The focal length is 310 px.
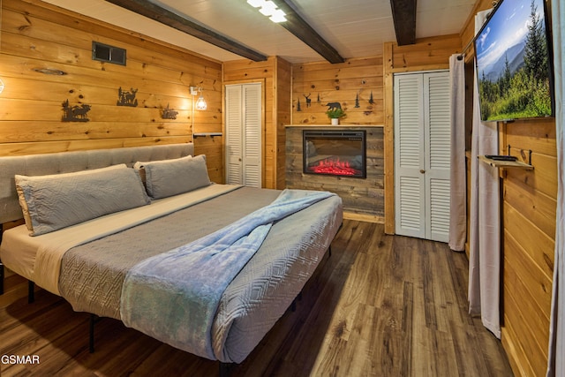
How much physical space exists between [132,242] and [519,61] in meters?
2.27

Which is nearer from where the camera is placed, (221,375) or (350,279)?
(221,375)

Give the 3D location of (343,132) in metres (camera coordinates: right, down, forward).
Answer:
(0.90, -0.81, 4.54)

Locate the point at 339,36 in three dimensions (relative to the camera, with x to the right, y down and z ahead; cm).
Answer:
(66, -177, 362)

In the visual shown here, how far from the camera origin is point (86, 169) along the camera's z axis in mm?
2885

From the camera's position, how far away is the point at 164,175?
131 inches

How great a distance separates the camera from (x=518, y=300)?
1.69 m

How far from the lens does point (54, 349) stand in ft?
6.29

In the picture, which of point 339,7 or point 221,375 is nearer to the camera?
point 221,375

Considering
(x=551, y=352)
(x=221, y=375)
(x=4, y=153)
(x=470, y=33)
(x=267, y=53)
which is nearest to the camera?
(x=551, y=352)

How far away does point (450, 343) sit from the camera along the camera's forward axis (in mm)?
1967

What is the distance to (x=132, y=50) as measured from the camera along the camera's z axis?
3459 millimetres

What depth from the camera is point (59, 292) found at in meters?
1.89

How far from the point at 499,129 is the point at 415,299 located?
1400mm

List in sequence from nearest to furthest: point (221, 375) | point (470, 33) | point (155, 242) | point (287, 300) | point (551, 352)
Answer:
1. point (551, 352)
2. point (221, 375)
3. point (287, 300)
4. point (155, 242)
5. point (470, 33)

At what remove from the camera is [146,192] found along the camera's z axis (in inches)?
123

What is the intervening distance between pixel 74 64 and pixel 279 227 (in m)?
2.45

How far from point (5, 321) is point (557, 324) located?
3.12 metres

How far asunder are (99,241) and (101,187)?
78cm

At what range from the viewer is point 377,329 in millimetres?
2109

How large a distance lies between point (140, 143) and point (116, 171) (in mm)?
870

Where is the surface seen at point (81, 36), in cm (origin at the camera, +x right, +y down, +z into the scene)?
(-189, -143, 293)

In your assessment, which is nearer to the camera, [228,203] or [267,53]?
[228,203]
